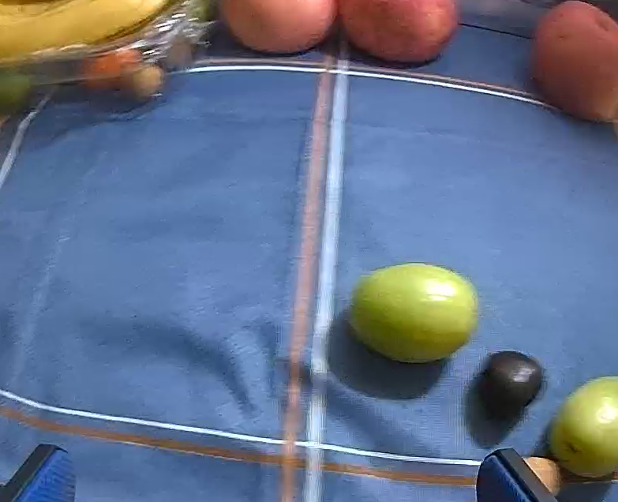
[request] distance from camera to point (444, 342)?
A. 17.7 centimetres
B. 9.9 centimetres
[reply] A
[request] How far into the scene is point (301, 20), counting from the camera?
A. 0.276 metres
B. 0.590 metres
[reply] A
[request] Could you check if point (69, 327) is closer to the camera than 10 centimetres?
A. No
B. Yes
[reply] A
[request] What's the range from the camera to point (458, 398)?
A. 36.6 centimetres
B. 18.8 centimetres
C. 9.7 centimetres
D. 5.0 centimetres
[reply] B
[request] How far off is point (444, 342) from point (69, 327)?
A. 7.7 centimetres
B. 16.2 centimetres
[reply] B
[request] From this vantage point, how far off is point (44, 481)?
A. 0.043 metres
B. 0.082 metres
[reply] B
